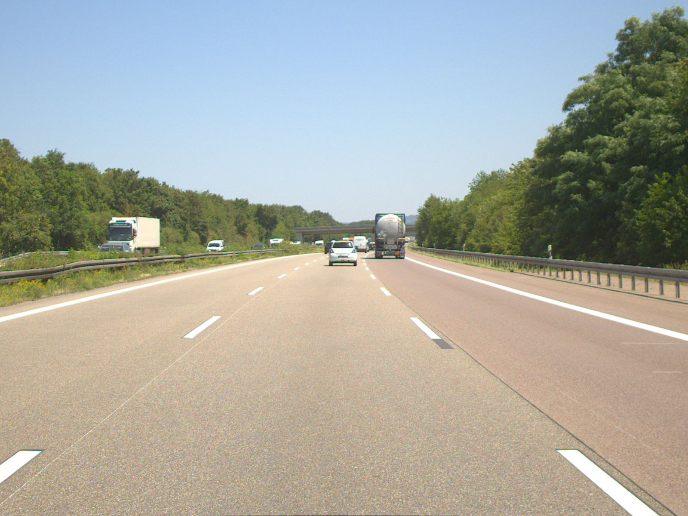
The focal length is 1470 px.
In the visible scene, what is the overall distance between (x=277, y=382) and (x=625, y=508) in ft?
25.0

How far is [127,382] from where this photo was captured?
1553cm

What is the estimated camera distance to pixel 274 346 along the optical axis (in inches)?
819

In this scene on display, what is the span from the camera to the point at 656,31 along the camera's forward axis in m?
80.1

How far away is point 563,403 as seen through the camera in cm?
1395

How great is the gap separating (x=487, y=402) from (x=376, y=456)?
376 centimetres

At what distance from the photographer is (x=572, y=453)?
1080 centimetres

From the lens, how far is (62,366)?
1737 centimetres

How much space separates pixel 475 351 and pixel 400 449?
971 cm

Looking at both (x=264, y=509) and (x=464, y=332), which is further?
(x=464, y=332)

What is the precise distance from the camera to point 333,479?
9.42 metres

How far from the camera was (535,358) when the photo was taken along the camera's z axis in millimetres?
19293

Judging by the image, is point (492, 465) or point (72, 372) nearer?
point (492, 465)

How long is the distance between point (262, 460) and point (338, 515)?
2024mm

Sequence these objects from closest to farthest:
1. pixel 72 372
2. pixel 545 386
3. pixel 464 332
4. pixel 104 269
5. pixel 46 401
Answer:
pixel 46 401 < pixel 545 386 < pixel 72 372 < pixel 464 332 < pixel 104 269

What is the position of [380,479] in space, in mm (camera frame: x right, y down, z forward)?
(233, 1411, 9465)

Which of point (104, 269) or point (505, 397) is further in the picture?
point (104, 269)

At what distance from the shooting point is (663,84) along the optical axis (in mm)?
77943

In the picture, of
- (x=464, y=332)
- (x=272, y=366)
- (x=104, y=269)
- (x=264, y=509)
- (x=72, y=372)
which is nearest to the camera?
(x=264, y=509)

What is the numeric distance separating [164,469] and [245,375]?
6.92 meters

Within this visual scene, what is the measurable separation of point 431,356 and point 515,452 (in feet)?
28.7

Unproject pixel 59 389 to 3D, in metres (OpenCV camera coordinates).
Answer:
(-2.85, 1.31, 14.76)

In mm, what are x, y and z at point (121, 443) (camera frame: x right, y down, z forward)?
(-1659, 1374, 10958)
